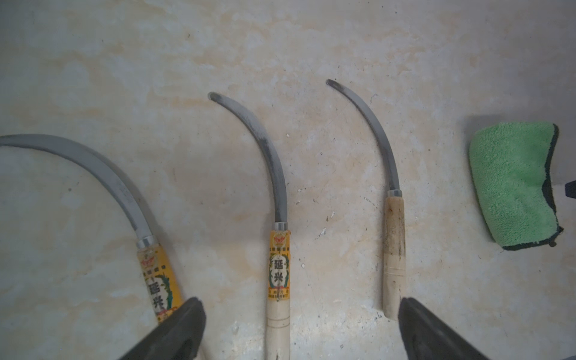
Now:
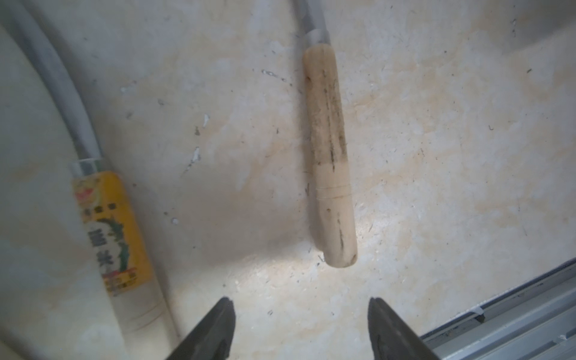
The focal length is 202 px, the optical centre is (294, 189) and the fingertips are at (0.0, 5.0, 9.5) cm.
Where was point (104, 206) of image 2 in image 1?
[285, 248]
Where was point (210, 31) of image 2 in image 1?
[344, 174]
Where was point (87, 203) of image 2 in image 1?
[280, 244]
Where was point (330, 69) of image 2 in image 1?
[402, 209]
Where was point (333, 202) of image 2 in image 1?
[397, 277]
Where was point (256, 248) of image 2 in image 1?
[342, 296]
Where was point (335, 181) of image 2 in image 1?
[400, 266]
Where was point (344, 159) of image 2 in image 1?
[404, 255]
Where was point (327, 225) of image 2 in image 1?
[392, 290]
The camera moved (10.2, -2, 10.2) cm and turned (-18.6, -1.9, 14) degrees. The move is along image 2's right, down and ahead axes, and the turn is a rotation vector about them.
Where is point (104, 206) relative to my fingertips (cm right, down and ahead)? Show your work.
Match in image 1: (285, 248)
Lens distortion: small
Without the rotation = (285, 248) rotated by (18.6, 1.9, -14) degrees = (298, 181)
Disparity in x = 298 - 104 = 194 px
Pixels from centre = 298 - 294 = 4 px
Depth = (focal length * move right - pixels from centre * move ahead) / disparity = (202 * 10.2 - 4 * 10.2) / 194 = (2060.4 - 40.8) / 194 = 2019.6 / 194 = 10.4 cm
Right of the camera = (x - centre x) * depth / focal length = (104 - 294) * 10.4 / 202 = -9.8 cm
Down from the camera = (y - centre y) * depth / focal length = (206 - 189) * 10.4 / 202 = 0.9 cm
From the fingertips = (right, down, depth) - fingertips = (-9.8, 0.9, 10.4) - (0.0, 5.0, 9.5) = (-9.8, -4.1, 0.9) cm
If I closed now, would that point be between the fingertips? no
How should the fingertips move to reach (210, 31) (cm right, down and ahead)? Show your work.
Match in image 1: (344, 174)
Lens distortion: small
Without the rotation = (344, 174) rotated by (18.6, 1.9, -14) degrees = (342, 90)
Disparity in x = 342 - 210 = 132 px
Pixels from centre = 342 - 294 = 48 px
Depth = (focal length * move right - pixels from centre * move ahead) / disparity = (202 * 10.2 - 48 * 10.2) / 132 = (2060.4 - 489.6) / 132 = 1570.8 / 132 = 11.9 cm
Right of the camera ≈ -5.0 cm
Down from the camera ≈ -8.8 cm
From the fingertips = (right, down, depth) - fingertips = (-5.0, -8.8, 11.9) - (0.0, 5.0, 9.5) = (-5.0, -13.8, 2.4) cm
If I closed now, would that point be between the fingertips? no
